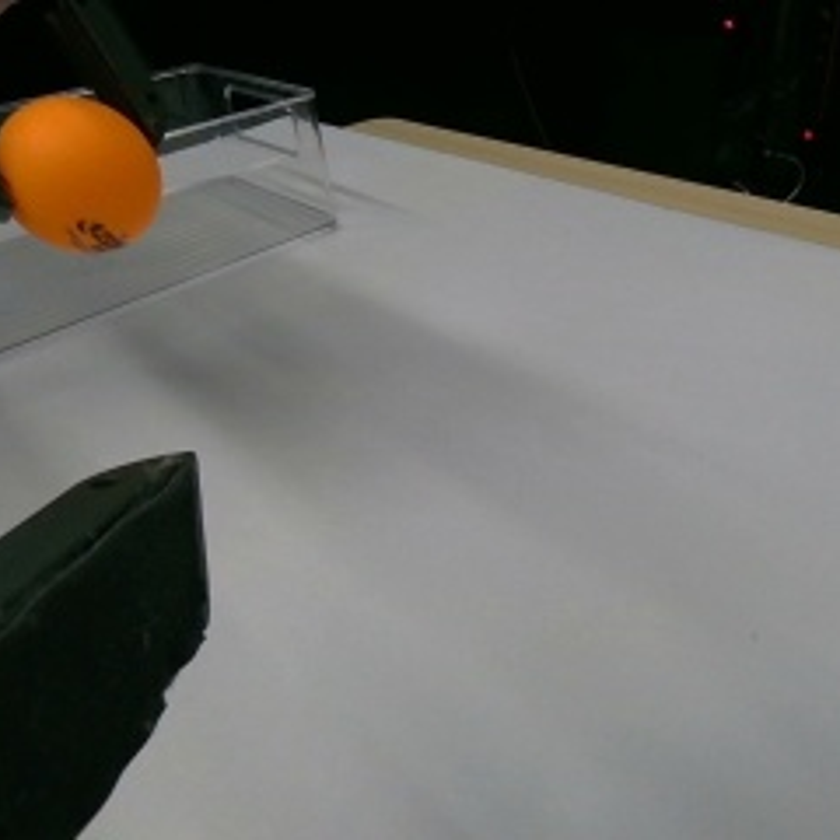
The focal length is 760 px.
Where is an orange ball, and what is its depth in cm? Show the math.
Location: (75, 159)
Edges: (77, 96), (77, 250)
Size in pixels = 250 - 96 = 154 px
True size: about 4.0 cm
Distance from the camera = focal length * true size / size in pixels = 760 * 4.0 / 154 = 19.7 cm
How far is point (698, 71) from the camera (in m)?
1.369
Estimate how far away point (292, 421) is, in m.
0.304
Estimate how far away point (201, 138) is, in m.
0.387
